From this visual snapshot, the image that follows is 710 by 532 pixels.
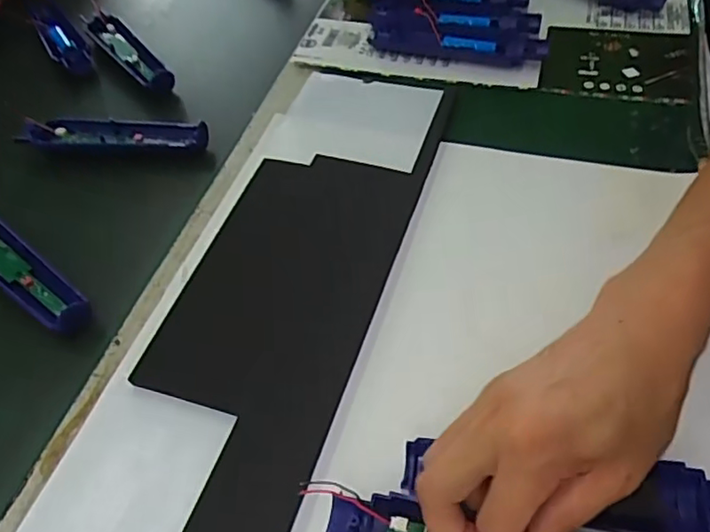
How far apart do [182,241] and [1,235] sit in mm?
149

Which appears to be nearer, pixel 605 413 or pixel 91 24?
pixel 605 413

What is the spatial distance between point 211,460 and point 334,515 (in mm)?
83

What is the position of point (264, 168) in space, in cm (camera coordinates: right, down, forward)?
(-7.6, -8.1, 49.4)

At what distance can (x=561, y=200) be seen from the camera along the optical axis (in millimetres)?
463

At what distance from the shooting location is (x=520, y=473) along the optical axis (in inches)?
9.74

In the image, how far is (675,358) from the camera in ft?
0.839

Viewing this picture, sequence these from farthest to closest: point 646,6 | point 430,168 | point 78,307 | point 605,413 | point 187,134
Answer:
point 646,6 > point 187,134 > point 430,168 > point 78,307 > point 605,413

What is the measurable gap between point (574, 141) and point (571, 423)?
31.2 centimetres

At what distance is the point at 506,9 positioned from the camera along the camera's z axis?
23.81 inches

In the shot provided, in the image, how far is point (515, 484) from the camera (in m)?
0.250

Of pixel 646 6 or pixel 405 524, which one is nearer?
pixel 405 524

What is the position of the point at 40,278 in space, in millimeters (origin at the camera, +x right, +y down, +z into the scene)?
(-237, 10, 447)

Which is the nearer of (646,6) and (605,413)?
(605,413)

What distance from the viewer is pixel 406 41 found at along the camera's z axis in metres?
0.584

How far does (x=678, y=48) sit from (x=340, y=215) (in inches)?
14.31

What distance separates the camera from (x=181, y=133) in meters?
0.541

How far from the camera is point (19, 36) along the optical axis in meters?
0.632

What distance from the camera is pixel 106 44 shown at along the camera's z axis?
635 mm

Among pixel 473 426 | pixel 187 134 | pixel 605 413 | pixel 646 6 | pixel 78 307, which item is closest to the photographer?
pixel 605 413

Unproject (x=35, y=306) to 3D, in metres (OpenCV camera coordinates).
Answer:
(-0.228, 0.029, 0.424)

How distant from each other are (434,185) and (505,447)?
26.4cm

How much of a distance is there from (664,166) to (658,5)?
0.780ft
